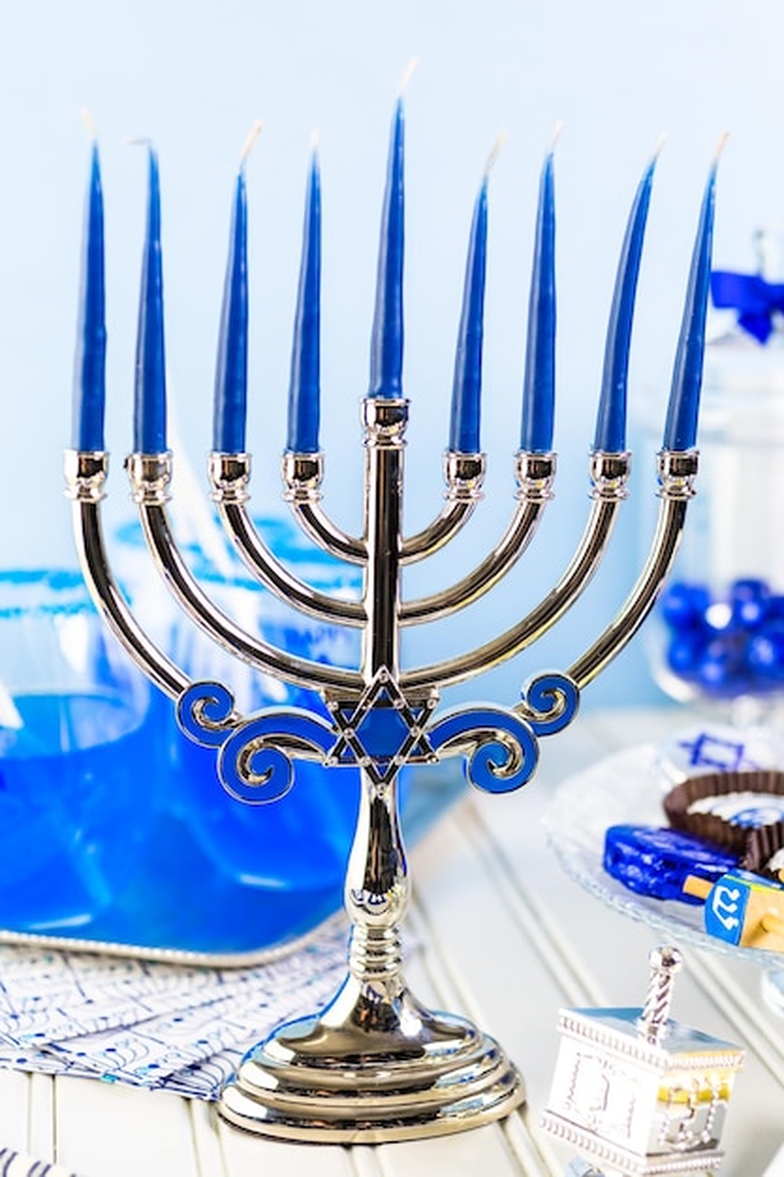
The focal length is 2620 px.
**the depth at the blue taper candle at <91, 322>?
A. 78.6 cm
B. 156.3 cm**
A. 78.6 cm

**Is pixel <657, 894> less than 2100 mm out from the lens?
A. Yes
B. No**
A. Yes

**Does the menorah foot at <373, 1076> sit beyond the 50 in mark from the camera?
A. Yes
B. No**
B. No

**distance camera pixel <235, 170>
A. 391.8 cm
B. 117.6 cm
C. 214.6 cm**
B. 117.6 cm

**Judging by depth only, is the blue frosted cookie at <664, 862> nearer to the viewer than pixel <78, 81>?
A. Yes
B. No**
A. Yes

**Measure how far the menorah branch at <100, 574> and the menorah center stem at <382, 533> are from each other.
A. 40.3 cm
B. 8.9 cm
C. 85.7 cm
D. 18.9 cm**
B. 8.9 cm

